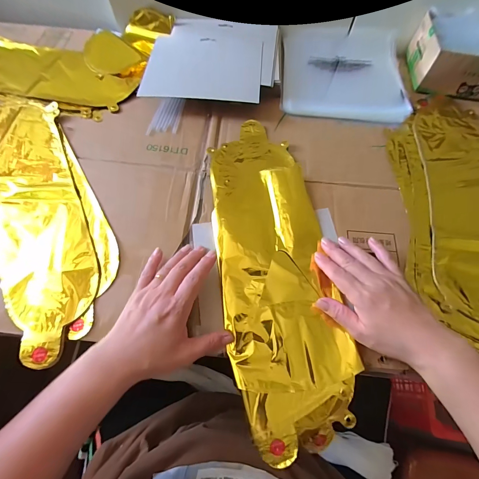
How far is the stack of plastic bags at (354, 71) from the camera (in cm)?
49.9
